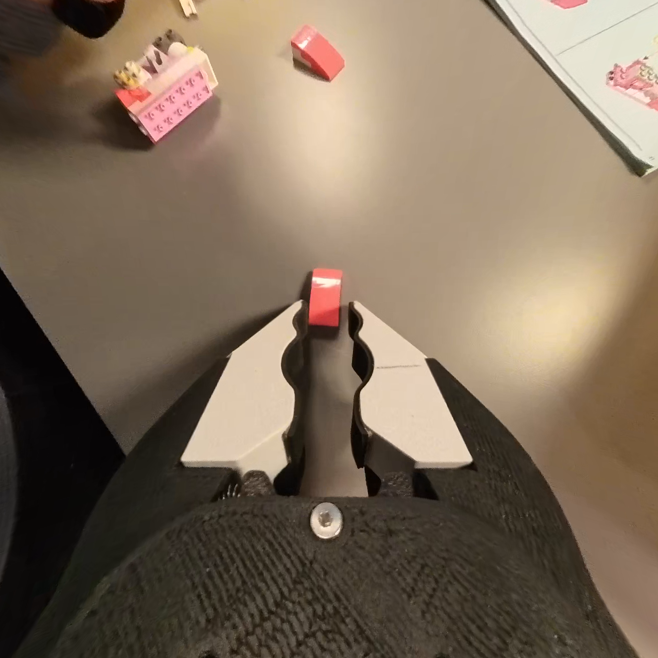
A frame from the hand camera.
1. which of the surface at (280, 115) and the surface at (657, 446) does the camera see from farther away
surface at (280, 115)
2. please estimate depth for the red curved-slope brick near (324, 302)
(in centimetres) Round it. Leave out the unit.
15
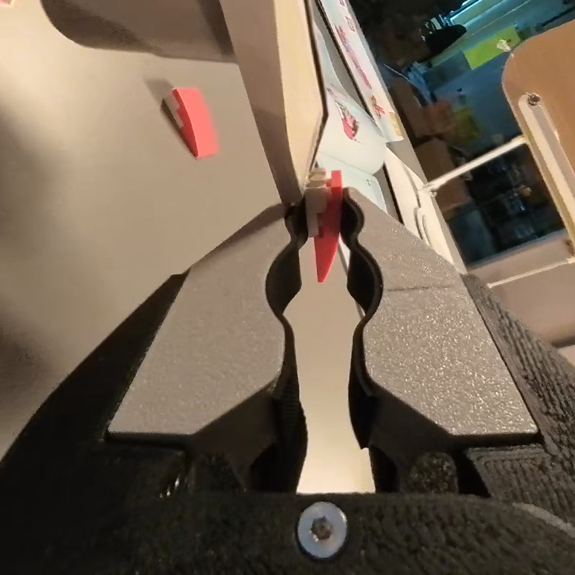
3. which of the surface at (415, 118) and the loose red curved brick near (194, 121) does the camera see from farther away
surface at (415, 118)
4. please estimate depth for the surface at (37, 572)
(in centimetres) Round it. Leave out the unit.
6
